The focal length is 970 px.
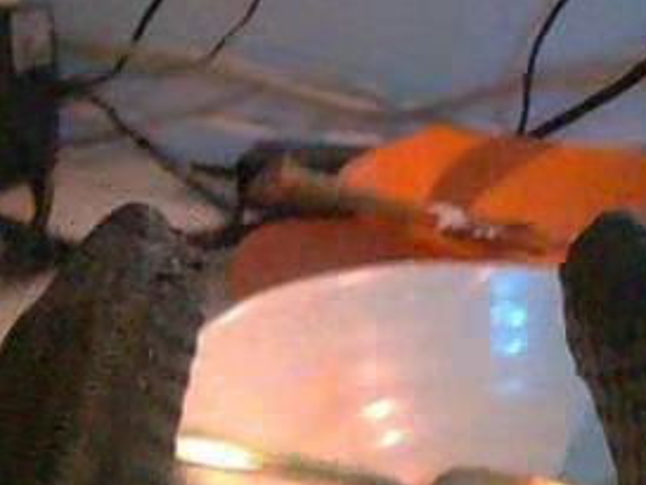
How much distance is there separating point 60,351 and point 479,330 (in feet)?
0.64

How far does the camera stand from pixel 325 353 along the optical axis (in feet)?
0.80

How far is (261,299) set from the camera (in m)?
0.24

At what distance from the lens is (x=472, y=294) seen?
264 mm

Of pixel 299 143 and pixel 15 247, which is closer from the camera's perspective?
pixel 15 247

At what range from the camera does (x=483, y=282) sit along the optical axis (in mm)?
267

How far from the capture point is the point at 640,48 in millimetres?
500

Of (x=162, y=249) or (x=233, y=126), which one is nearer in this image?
(x=162, y=249)

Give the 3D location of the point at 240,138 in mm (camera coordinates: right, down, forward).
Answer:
(-51, -63, 584)

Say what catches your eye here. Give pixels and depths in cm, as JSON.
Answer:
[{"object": "white bowl", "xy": [488, 422], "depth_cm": 25.0}]

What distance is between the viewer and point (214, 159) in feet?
1.92

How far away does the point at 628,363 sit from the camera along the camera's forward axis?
8.9 centimetres

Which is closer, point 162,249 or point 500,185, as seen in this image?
point 162,249

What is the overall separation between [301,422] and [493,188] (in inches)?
9.94

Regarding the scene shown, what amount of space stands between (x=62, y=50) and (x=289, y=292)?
1.372 feet

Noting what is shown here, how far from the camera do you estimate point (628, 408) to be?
89 millimetres

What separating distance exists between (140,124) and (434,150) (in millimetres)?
221

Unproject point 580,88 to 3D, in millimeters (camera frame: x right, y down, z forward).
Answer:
(137, -82, 516)
